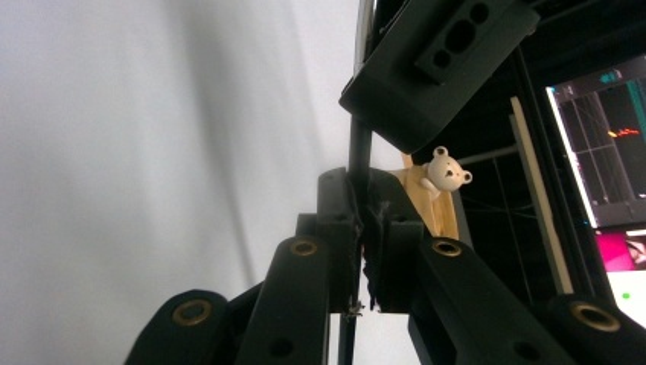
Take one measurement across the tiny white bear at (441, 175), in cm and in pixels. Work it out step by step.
True size ≈ 2.9 cm
Edge pixels: (428, 189), (456, 161)
Size in pixels = sqrt((456 - 428)^2 + (189 - 161)^2) = 40 px
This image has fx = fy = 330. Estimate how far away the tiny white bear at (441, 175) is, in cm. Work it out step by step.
Depth = focal length * true size / size in pixels = 330 * 2.9 / 40 = 23.9 cm
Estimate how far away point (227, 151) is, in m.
0.204
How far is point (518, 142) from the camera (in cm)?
112.2
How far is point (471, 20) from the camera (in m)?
0.064
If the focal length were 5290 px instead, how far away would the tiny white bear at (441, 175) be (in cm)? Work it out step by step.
Depth = focal length * true size / size in pixels = 5290 * 2.9 / 40 = 383.5 cm
